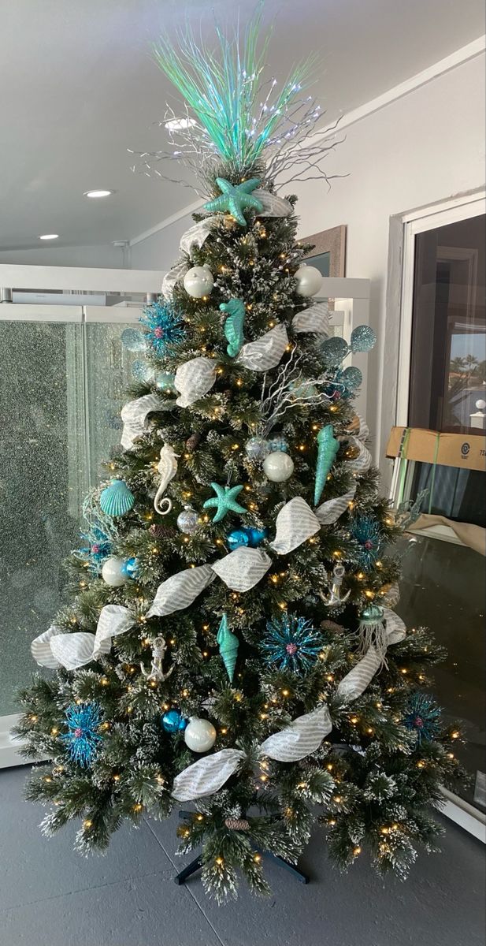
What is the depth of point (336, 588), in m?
1.546
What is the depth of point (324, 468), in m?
1.500
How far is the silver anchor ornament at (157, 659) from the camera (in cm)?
150.1
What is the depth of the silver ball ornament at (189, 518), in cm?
152.2
